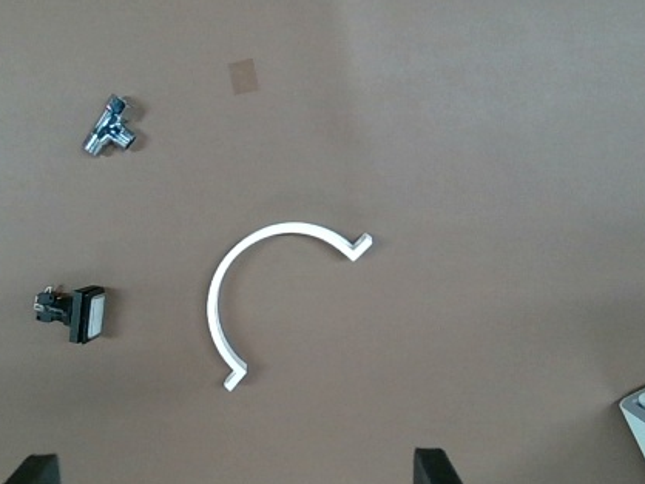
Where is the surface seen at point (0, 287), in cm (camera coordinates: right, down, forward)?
(-31.3, 4.4, 55.8)

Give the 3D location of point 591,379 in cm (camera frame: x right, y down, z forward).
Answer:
(26.5, 13.6, 61.0)

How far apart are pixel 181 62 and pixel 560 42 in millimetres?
353

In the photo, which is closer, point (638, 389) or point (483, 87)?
point (483, 87)

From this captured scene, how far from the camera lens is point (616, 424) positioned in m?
0.617

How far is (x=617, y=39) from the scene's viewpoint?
22.52 inches

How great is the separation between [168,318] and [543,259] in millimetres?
367

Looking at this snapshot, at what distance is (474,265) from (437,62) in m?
0.196

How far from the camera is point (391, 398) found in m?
0.598

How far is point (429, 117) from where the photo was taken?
56.8 cm

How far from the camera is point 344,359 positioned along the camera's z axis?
591 mm

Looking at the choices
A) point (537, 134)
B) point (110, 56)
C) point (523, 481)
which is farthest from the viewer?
point (523, 481)

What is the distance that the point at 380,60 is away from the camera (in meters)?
0.559

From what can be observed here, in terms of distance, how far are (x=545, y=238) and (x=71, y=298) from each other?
0.457 metres

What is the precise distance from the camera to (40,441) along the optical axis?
579mm

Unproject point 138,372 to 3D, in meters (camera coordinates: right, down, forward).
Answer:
(-0.182, 0.128, 0.578)

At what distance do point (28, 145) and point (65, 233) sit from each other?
90 mm

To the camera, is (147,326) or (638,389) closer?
(147,326)

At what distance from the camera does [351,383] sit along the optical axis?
0.594 m

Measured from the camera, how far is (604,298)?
23.65 inches

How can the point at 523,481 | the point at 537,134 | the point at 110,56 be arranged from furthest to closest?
the point at 523,481 → the point at 537,134 → the point at 110,56

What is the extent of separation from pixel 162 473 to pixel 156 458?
0.057 feet

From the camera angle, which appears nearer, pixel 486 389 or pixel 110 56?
pixel 110 56
